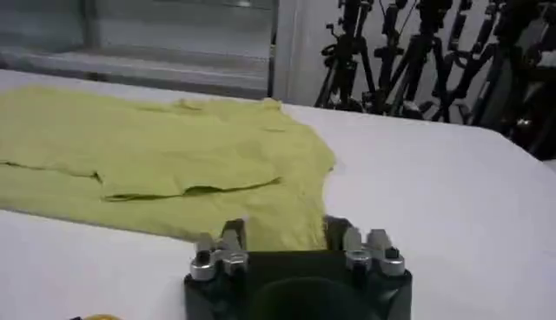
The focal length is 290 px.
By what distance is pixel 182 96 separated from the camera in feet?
1.750

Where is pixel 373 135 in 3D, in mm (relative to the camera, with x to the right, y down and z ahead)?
(141, -46, 437)

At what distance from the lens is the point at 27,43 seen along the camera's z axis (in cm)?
113.4

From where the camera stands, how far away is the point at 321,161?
1.139 feet

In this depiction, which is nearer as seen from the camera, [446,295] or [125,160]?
[446,295]

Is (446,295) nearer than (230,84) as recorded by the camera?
Yes

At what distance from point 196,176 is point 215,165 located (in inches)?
1.04

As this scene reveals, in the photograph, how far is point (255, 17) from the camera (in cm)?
123.0

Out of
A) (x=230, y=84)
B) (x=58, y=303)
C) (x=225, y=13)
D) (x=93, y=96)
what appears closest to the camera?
(x=58, y=303)

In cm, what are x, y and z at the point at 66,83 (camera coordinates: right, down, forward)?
(-42.1, -16.1, 55.7)

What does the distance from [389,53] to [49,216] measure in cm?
104.3

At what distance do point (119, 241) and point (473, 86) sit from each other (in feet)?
4.651

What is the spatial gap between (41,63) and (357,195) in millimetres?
1309

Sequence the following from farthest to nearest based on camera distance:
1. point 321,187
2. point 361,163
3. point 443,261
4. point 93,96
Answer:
point 93,96, point 361,163, point 321,187, point 443,261

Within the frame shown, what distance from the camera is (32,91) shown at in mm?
474

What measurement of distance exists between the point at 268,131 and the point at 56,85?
0.434m

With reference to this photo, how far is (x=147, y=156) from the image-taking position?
329mm

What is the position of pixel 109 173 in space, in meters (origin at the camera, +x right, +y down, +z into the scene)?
(-0.176, 0.008, 0.291)

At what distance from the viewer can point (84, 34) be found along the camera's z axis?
4.339 ft

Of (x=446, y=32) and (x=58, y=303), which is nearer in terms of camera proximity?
(x=58, y=303)

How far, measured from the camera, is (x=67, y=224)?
233 mm

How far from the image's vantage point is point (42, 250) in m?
0.208

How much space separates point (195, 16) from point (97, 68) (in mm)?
477
